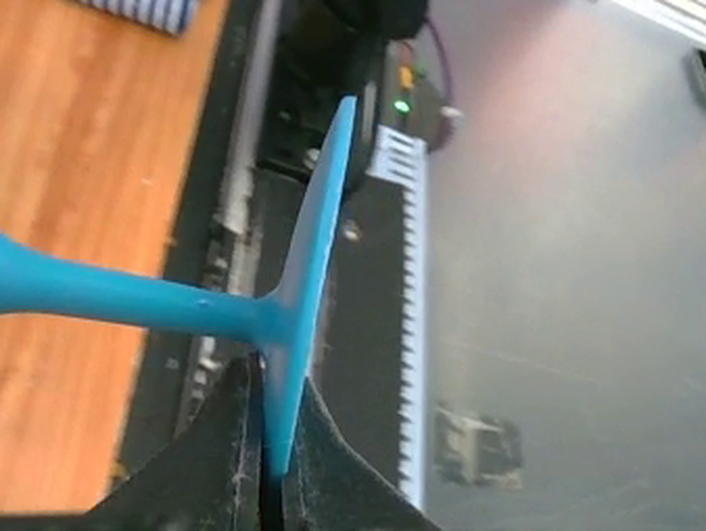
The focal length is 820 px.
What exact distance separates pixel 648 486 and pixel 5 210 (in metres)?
0.407

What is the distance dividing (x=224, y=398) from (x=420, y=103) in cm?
49.8

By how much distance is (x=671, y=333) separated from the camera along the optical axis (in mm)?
594

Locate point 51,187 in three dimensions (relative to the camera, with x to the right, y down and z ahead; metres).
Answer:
(-0.162, -0.042, 0.425)

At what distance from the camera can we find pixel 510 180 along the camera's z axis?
601 millimetres

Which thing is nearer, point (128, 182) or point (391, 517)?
point (391, 517)

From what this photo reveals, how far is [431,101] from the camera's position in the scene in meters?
0.601

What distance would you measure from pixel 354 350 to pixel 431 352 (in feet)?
0.172

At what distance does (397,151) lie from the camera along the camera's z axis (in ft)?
1.849

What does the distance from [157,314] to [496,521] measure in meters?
0.359

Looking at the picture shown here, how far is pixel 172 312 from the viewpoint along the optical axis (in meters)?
0.128

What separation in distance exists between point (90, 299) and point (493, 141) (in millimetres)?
520

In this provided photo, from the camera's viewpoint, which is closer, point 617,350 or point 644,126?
point 617,350

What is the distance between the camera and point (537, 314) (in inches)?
21.36

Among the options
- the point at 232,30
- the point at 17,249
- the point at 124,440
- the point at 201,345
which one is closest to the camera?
the point at 17,249

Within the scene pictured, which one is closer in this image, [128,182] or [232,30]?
[128,182]

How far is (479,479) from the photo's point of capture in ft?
1.489

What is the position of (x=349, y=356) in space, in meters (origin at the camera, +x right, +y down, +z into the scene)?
(-0.003, 0.051, 0.456)

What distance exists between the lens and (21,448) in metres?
0.350

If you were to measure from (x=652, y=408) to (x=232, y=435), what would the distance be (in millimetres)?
493

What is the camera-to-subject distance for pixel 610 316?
57.4 cm

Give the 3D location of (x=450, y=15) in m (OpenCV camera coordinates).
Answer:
(0.077, -0.202, 0.676)

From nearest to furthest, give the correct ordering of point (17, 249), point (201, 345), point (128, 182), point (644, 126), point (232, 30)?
point (17, 249) < point (201, 345) < point (128, 182) < point (232, 30) < point (644, 126)
